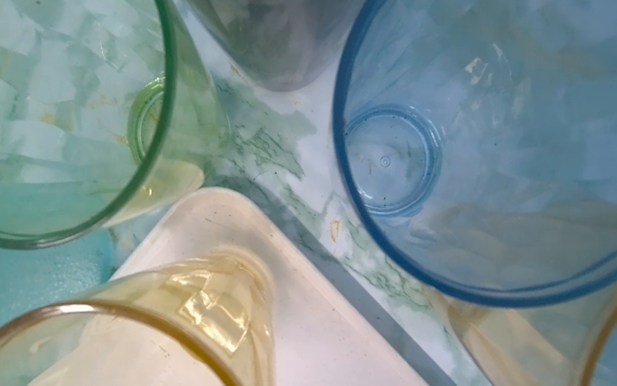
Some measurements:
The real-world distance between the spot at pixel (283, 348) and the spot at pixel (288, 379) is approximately 0.8 inches.
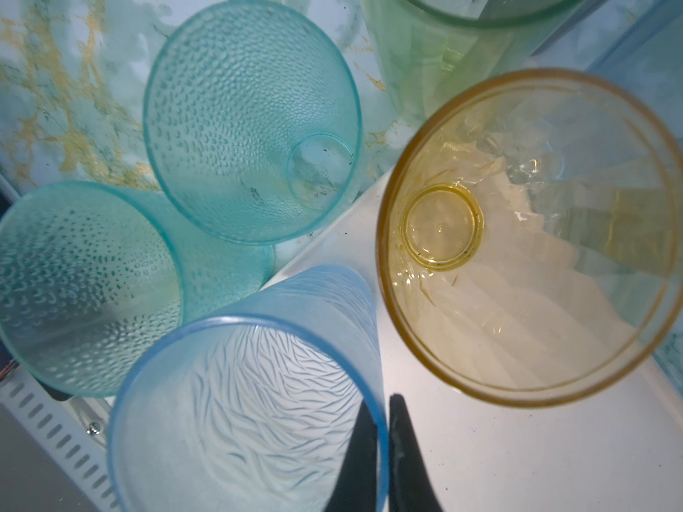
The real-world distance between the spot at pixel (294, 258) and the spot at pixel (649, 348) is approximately 7.7 inches.
